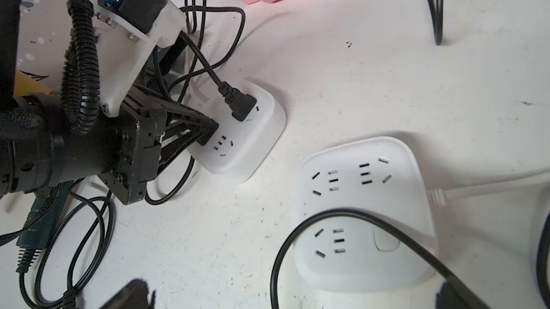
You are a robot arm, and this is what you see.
Question: If something is placed just right of the black plug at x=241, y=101 in the picture, is it on the side of the black plug that faces the white power strip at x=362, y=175?
Answer: Yes

Question: Should the operator aim the camera further right or left to frame the white power strip in the middle?
Answer: Right

